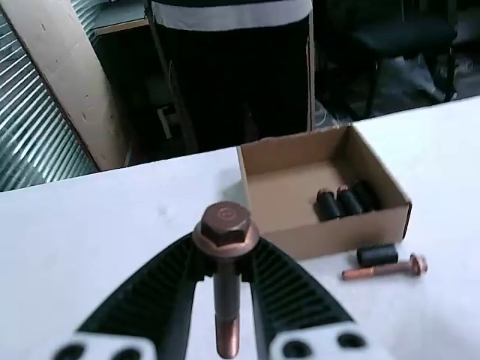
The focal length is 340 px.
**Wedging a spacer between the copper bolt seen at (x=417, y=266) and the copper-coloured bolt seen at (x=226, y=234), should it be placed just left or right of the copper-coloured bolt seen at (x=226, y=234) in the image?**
right

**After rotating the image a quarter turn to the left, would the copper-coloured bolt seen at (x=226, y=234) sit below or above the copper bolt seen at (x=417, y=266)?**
below

